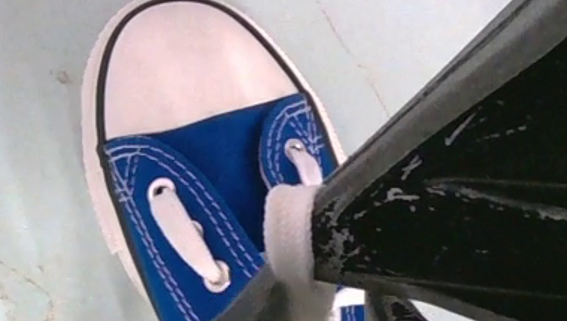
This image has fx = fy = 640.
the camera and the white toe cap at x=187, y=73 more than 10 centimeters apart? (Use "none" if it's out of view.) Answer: Yep.
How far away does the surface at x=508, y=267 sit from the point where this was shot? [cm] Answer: 10.3 centimeters.
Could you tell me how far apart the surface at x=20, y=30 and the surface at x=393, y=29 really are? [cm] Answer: 15.5 centimeters.
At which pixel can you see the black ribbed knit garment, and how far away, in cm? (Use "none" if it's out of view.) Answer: none
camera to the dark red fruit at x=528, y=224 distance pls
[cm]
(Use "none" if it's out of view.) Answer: none
